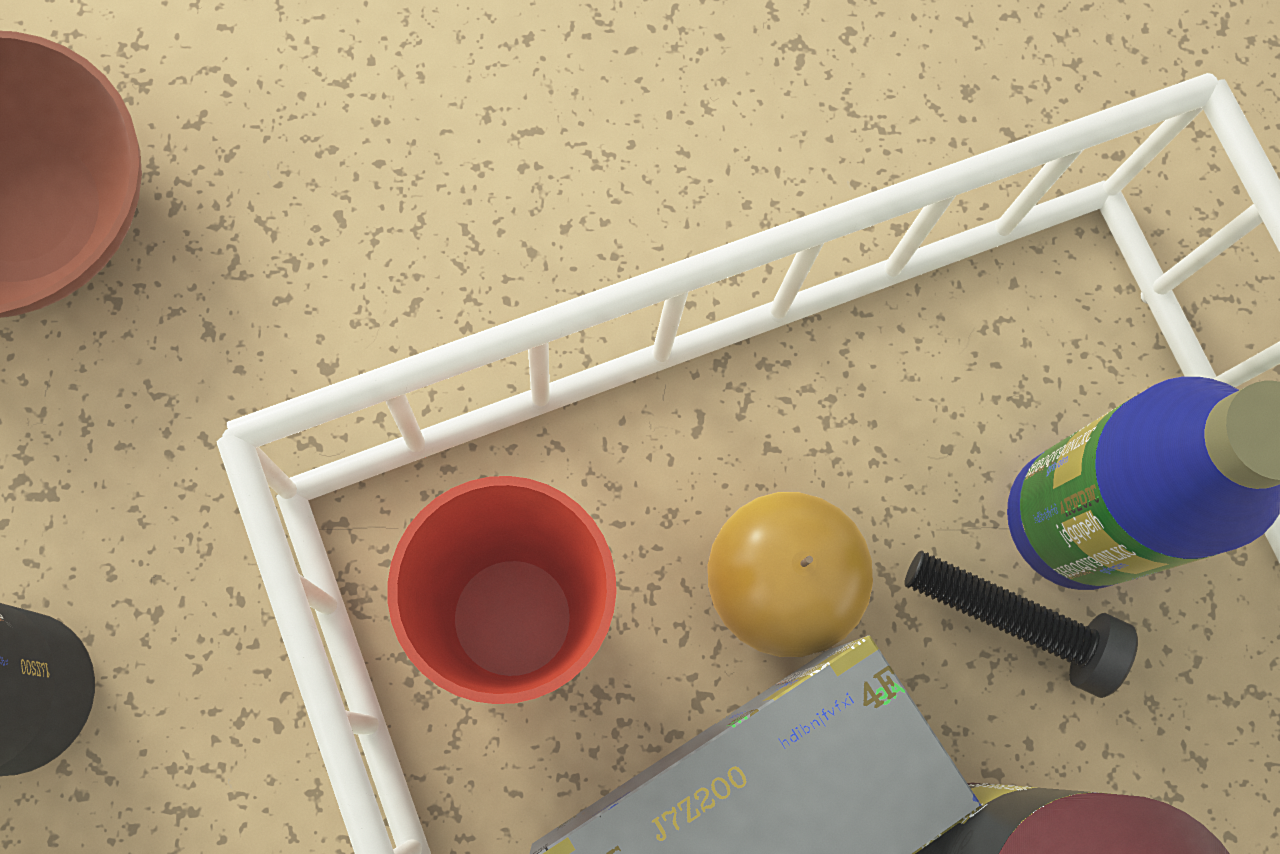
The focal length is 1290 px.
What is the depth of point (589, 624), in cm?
42.7
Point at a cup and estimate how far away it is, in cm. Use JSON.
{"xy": [501, 590], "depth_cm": 49.4}
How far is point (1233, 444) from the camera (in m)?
0.38
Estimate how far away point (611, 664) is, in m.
0.49
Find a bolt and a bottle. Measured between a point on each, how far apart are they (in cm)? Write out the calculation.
Bolt: pixel (1064, 637), depth: about 48.6 cm
Bottle: pixel (1152, 484), depth: about 40.8 cm
Difference across the image: about 6.1 cm
Depth difference = 48.6 - 40.8 = 7.8 cm
Distance = sqrt(difference across the image^2 + depth difference^2) = sqrt(6.1^2 + 7.8^2) = 9.9 cm
